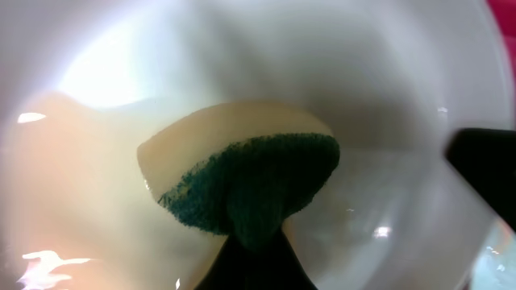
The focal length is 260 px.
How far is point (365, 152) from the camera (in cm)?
11.4
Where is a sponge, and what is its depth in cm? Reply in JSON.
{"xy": [239, 163], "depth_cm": 7.5}
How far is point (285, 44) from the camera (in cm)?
9.4
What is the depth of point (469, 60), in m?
0.134
